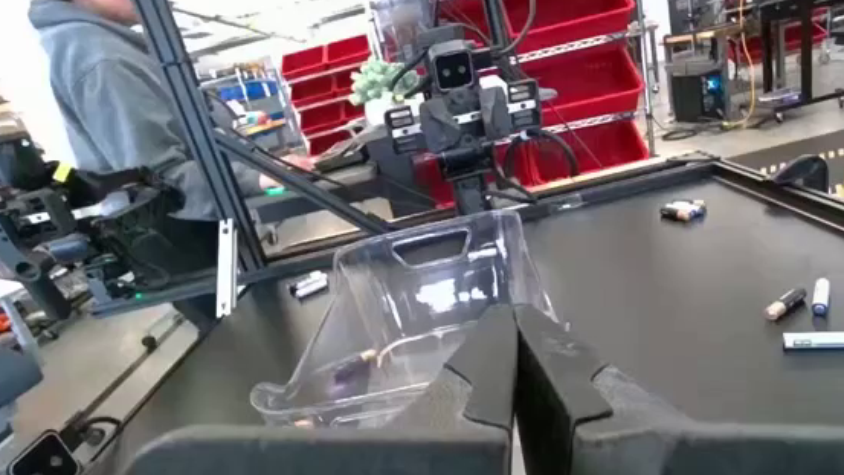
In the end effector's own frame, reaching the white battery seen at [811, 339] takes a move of 10 in right, 5 in down and 8 in forward.
